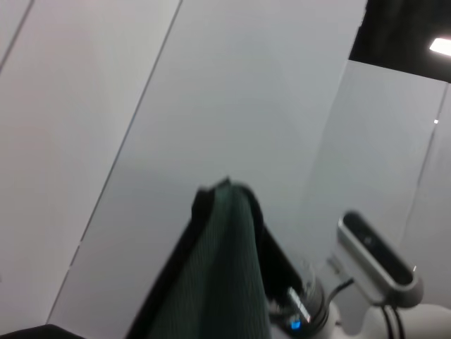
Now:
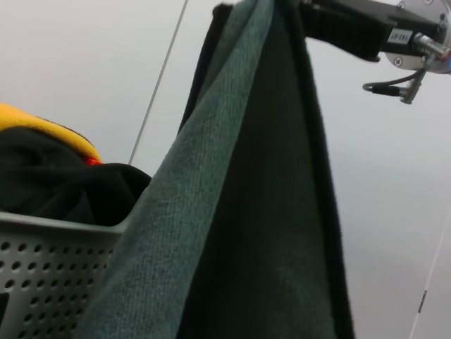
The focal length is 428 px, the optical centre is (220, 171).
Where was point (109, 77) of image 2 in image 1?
out of view
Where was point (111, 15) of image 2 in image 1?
out of view
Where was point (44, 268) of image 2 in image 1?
out of view
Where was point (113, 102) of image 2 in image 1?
out of view
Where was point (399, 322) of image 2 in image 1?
out of view
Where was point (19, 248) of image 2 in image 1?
out of view
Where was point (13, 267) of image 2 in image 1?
out of view
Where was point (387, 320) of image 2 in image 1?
out of view
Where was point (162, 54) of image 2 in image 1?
out of view
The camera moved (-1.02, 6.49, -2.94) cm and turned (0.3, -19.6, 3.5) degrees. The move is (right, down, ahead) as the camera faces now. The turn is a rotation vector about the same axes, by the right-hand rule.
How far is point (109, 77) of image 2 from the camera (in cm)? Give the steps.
Same point in image 1: out of view, so can't triangulate
Estimated depth ≈ 59.5 cm
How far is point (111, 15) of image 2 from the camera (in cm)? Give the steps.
Same point in image 1: out of view, so can't triangulate
Estimated depth ≈ 58.0 cm
